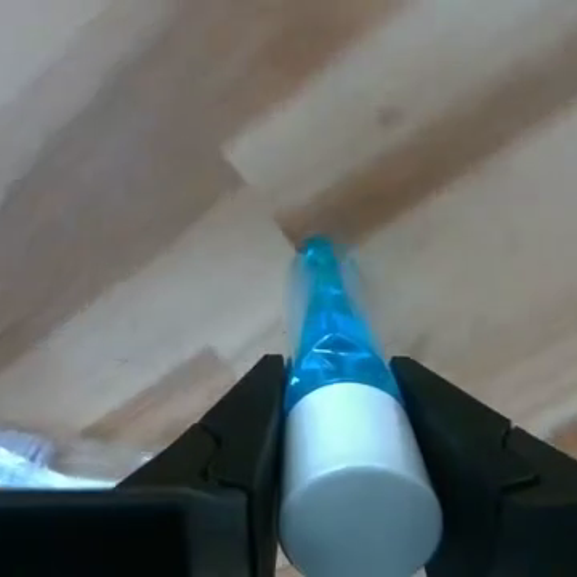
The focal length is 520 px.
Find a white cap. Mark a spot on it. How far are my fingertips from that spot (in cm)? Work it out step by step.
Where the fingertips would meet: pixel (333, 383), depth ≈ 11.0 cm
White cap: pixel (363, 512), depth ≈ 6.4 cm
Forward = object depth - fingertip depth = 6.4 - 11.0 = -4.6 cm
Right of the fingertips ≈ -0.1 cm
Down from the fingertips ≈ 0.8 cm
Straight-line distance = sqrt(forward^2 + right^2 + down^2) = sqrt((-4.6)^2 + (-0.1)^2 + 0.8^2) = 4.7 cm
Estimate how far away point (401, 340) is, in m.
0.158
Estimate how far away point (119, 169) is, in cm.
13.9
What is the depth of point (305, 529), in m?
0.064
